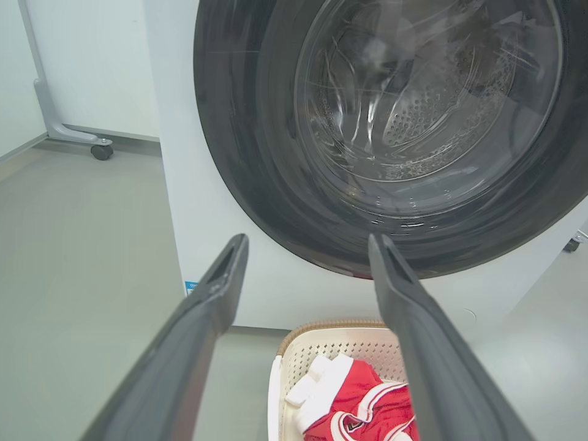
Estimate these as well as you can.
**depth of the basket near column 337, row 343
Give it in cm.**
47.9

**Going by depth from the camera, is the spot at column 299, row 32 the nearer one relative to the spot at column 495, row 180?**
Yes.

**Find the distance between the spot at column 54, row 166 and the camera. Give it in cm.**
105.5

